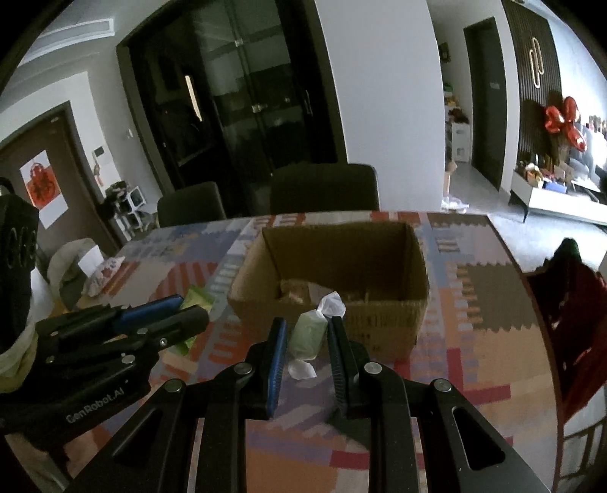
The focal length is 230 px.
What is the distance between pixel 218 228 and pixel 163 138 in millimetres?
1519

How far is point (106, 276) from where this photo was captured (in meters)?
0.64

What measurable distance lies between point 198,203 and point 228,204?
1.00 metres

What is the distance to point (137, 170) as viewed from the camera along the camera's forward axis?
61.72 inches

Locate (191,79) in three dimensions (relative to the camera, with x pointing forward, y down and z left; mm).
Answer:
(1142, -1305, 830)

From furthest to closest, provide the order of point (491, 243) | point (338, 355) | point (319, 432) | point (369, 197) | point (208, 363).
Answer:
point (369, 197), point (491, 243), point (208, 363), point (319, 432), point (338, 355)

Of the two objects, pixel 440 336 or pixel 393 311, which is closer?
pixel 393 311

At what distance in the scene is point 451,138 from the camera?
2.50m

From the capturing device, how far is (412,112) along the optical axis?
0.98 metres

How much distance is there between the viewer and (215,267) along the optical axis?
57.6cm

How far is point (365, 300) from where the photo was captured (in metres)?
0.38

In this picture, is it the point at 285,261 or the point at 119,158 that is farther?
the point at 119,158

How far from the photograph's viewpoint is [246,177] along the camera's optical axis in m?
1.62

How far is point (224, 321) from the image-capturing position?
1.417 ft

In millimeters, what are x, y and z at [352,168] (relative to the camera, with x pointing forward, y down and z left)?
(659, -278, -137)

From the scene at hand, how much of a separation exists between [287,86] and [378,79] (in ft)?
1.77

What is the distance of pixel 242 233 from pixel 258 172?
3.469ft
